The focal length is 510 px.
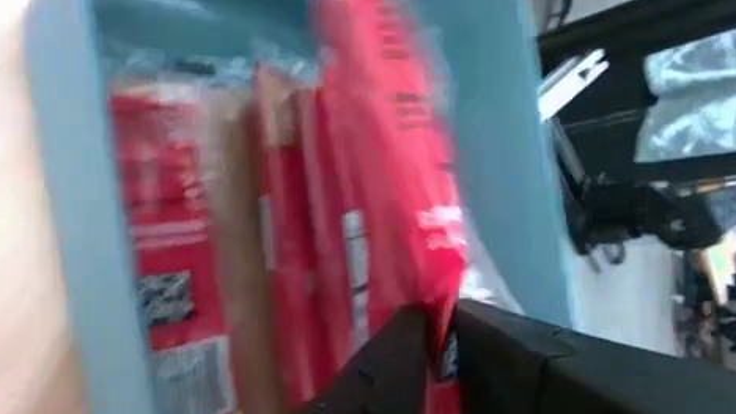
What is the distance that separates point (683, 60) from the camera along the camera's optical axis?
7.653 feet

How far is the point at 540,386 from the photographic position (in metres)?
0.064

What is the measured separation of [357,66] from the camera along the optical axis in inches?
4.51

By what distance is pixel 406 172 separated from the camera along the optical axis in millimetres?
104

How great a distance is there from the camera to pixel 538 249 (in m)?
0.238

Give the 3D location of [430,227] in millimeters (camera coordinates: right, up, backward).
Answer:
(12, -4, -101)

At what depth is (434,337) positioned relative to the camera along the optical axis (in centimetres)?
9.2

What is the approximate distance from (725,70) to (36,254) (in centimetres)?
273.6

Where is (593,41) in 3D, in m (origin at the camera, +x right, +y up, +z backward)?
(0.200, 0.146, -0.449)

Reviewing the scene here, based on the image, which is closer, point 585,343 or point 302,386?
point 585,343

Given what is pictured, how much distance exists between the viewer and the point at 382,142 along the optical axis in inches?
4.24

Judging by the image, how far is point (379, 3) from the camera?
0.388 ft

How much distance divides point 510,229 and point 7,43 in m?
0.216

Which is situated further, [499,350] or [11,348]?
[11,348]

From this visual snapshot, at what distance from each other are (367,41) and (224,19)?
16.5 centimetres

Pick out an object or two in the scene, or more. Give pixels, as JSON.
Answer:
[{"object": "basket", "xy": [71, 213]}]

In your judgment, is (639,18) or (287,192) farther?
(639,18)

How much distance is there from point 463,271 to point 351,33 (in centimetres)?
5.9
